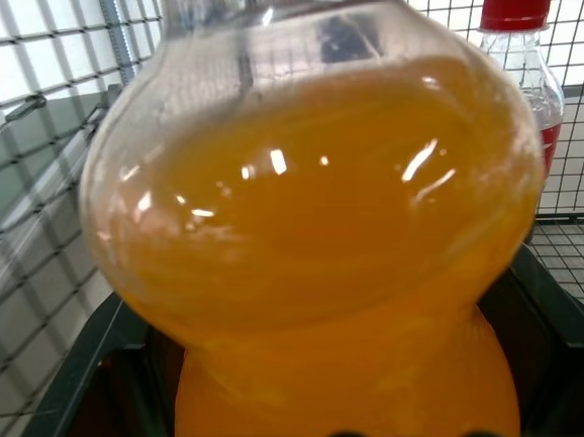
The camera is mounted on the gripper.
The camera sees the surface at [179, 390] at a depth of 7.3 cm.
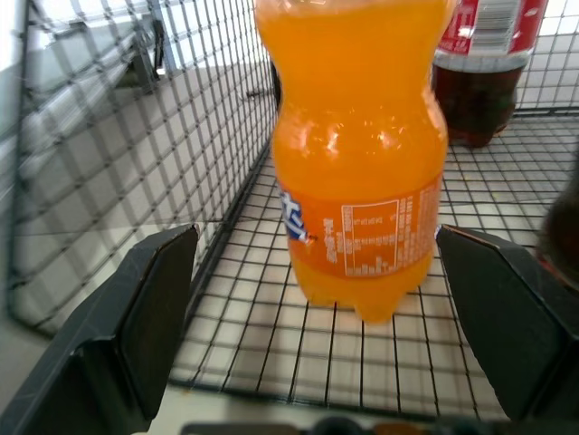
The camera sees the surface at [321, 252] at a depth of 13.0 cm.
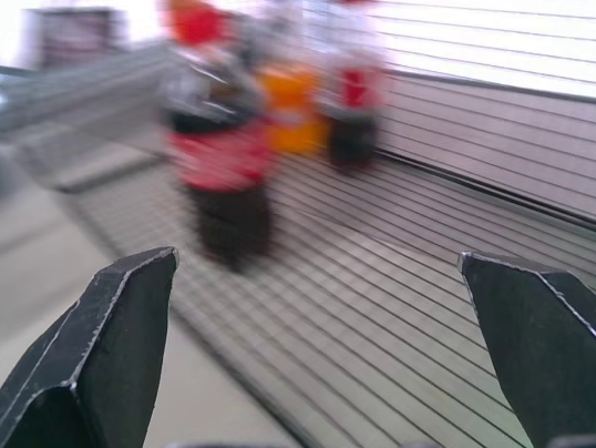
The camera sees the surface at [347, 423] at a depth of 20.6 cm.
